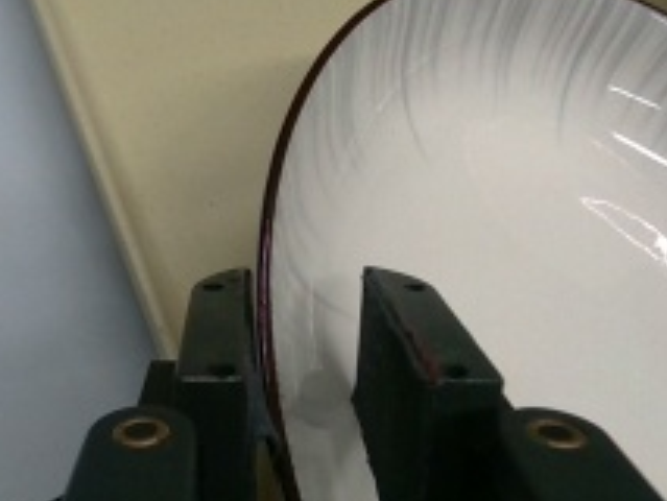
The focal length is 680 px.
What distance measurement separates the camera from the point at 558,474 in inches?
2.73

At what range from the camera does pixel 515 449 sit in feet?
0.238

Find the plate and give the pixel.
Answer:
(596, 308)

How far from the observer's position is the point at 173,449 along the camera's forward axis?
68mm

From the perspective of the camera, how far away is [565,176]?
0.243 m
